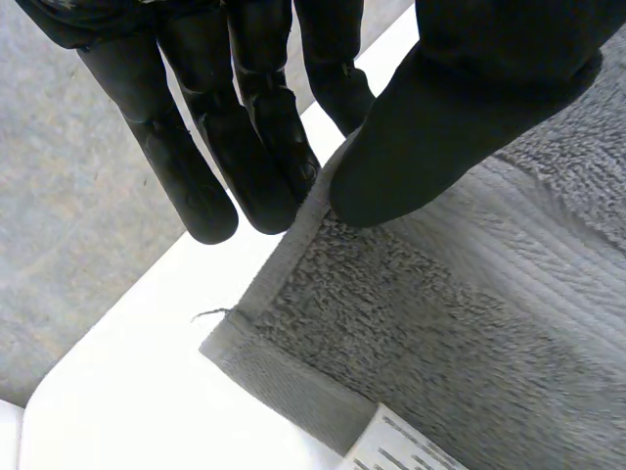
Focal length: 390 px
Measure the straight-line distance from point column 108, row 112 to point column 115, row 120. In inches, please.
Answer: 0.6 in
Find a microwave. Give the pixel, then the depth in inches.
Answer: no microwave in this image
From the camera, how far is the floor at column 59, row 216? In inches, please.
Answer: 20.8 in
